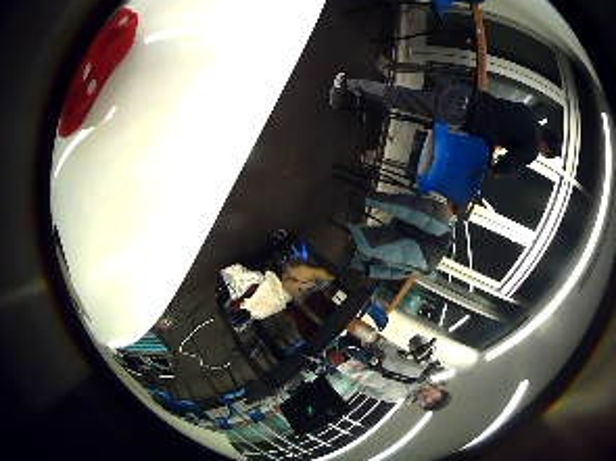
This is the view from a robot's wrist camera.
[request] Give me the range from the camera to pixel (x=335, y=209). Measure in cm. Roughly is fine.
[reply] Roughly 161 cm from the viewpoint.
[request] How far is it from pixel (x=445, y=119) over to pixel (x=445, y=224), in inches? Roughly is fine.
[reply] About 25 in.
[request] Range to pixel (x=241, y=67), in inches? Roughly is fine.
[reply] That's 3 in.
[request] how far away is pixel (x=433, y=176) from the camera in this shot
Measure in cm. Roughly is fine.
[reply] Roughly 72 cm from the viewpoint.
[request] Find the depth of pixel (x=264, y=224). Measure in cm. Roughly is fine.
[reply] The depth is 111 cm.
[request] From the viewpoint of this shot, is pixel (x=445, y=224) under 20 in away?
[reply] no
